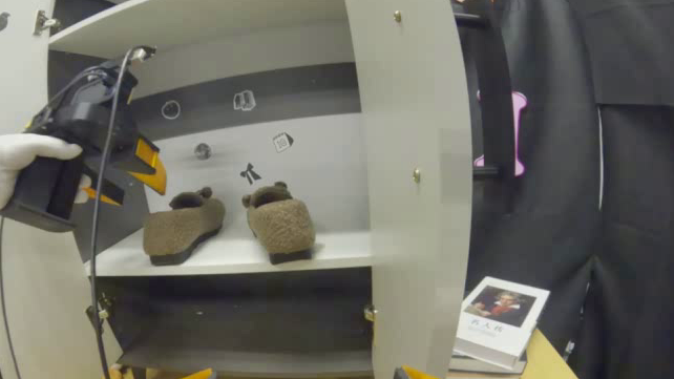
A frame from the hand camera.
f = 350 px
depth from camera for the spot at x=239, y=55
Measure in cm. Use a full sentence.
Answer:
In this image, the depth of the spot at x=239, y=55 is roughly 62.8 cm.
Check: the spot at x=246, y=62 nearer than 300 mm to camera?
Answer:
nope
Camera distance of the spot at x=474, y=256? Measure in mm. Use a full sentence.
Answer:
Measured from the camera, the spot at x=474, y=256 is 947 mm away.
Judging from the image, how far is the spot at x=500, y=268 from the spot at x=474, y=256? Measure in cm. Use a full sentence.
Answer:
Between the spot at x=500, y=268 and the spot at x=474, y=256, the distance is 10.4 cm.
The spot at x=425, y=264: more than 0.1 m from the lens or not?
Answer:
yep
